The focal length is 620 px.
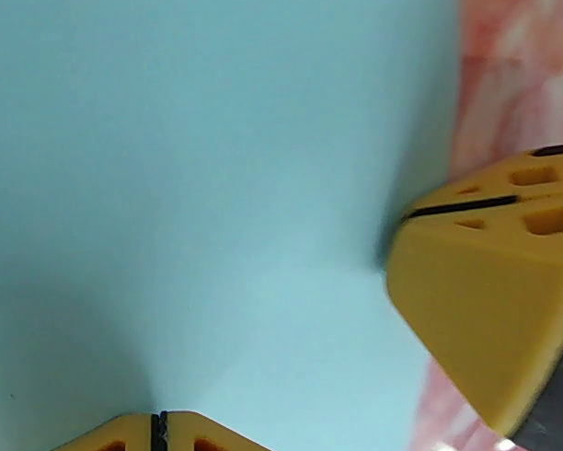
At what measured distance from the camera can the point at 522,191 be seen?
10.9cm

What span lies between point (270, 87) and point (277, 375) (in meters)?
0.05

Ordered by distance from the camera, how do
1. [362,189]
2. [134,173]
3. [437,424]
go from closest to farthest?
[134,173]
[362,189]
[437,424]

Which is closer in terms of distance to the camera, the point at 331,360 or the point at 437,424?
the point at 331,360

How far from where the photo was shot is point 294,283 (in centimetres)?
10.5

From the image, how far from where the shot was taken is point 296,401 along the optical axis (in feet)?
0.39

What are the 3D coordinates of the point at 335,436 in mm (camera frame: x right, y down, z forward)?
(14, 48, 134)

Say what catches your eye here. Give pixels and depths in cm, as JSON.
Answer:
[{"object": "paper", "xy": [155, 25], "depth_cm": 7.3}]

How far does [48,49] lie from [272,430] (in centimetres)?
8.5

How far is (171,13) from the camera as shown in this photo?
7.3 cm

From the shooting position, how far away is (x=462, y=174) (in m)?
0.12

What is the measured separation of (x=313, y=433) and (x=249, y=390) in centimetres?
2.7

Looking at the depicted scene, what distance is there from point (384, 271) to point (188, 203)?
0.05 metres

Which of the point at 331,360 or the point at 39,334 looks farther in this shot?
the point at 331,360

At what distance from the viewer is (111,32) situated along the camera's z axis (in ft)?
0.23

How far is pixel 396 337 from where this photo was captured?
132 mm

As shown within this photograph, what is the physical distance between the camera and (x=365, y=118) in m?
0.10

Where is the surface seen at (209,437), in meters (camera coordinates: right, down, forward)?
(-0.009, 0.030, 0.085)
